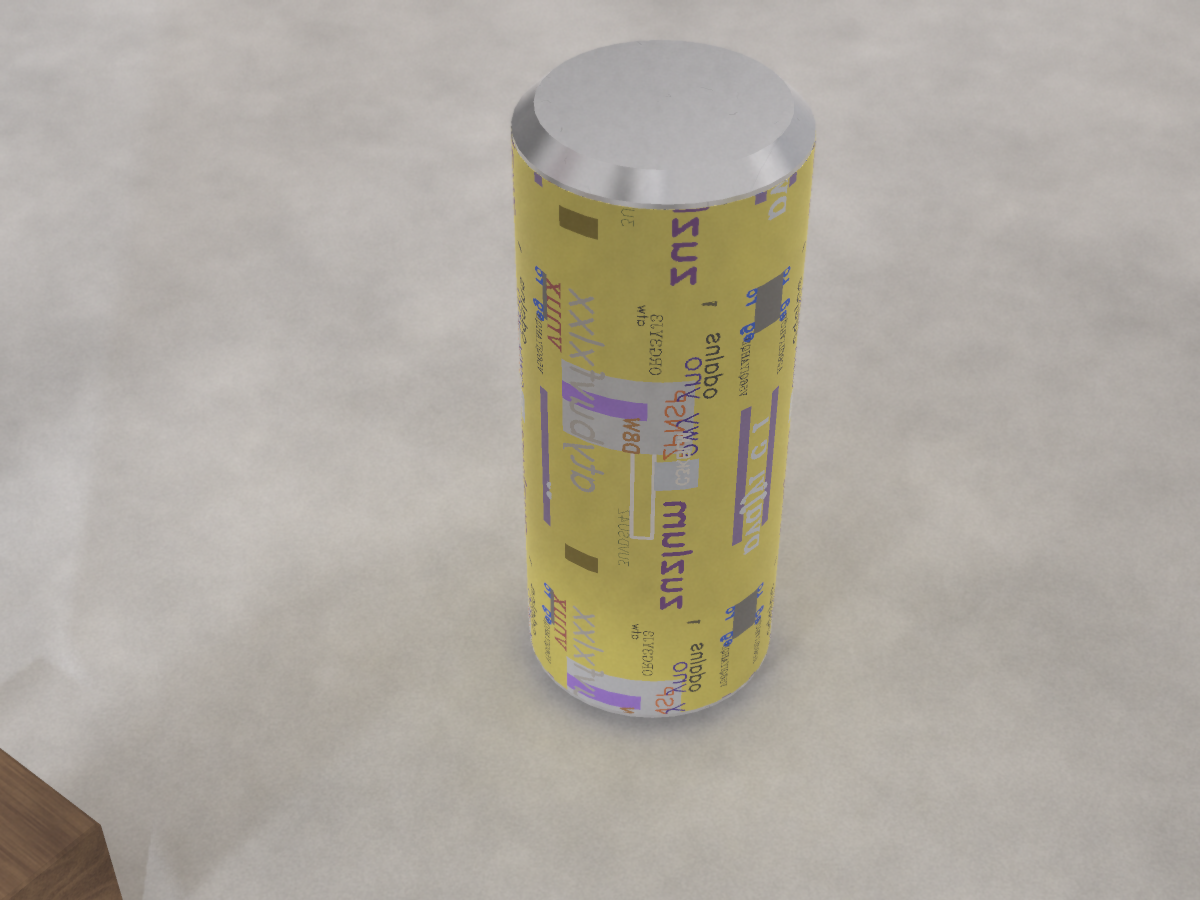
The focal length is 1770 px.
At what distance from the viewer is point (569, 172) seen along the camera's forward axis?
0.29 meters

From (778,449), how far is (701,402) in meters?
0.03

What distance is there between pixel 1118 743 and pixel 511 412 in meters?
0.17

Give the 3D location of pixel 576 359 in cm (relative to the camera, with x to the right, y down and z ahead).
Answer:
(-0.4, -1.6, 31.5)

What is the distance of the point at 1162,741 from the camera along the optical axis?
1.215ft

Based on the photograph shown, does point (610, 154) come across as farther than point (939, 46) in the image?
No

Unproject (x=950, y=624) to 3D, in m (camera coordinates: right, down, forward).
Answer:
(0.078, 0.039, 0.396)

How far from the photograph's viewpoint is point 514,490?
43.0 cm

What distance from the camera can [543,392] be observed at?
0.33 metres

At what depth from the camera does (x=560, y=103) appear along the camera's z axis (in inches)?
12.01

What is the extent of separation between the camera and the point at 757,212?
295mm

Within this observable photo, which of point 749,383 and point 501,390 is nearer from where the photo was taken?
point 749,383

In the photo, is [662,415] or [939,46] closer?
[662,415]

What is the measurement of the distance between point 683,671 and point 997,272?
0.635ft

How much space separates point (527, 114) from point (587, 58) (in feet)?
0.07

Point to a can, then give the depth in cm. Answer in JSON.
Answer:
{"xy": [657, 364], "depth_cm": 30.9}

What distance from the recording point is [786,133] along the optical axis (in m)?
0.30

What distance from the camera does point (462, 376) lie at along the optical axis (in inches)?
18.28
